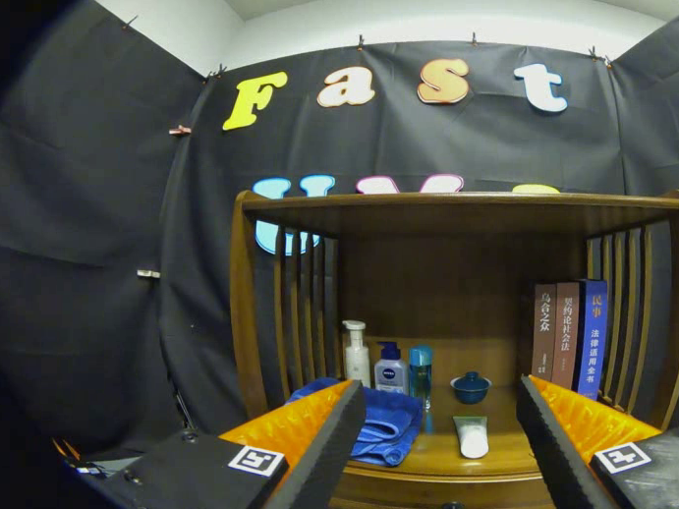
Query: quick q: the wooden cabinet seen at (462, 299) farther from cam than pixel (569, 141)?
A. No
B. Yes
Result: A
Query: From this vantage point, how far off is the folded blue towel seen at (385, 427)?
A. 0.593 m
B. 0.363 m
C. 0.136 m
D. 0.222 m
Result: B
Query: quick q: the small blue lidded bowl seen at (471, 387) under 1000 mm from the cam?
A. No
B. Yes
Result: B
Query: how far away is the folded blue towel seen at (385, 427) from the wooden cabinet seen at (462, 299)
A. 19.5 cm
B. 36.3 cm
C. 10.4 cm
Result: B
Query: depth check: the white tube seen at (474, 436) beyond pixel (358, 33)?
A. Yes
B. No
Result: B
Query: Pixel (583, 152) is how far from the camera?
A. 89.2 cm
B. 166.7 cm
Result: A
